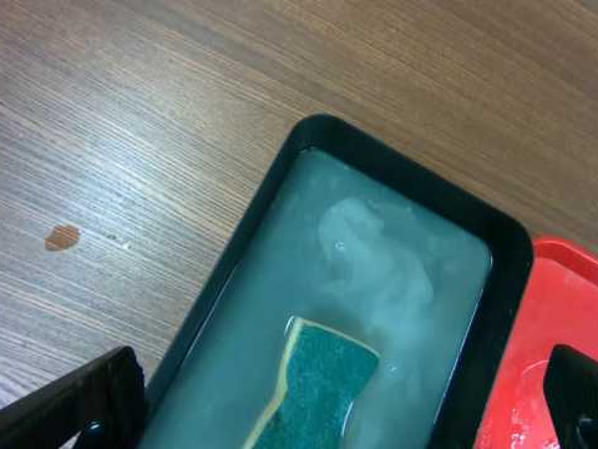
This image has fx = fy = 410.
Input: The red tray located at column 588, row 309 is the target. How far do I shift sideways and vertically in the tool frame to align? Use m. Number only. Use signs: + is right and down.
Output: [0.198, 0.132]
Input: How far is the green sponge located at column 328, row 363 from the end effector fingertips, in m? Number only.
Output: 0.156
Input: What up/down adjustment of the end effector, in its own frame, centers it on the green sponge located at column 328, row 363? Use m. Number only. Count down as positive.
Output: 0.109
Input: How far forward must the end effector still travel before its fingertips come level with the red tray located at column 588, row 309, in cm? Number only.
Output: 19.2
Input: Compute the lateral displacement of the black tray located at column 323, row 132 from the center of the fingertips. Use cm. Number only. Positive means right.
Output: -1.4
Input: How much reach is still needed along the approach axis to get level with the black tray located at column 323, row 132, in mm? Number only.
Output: 204
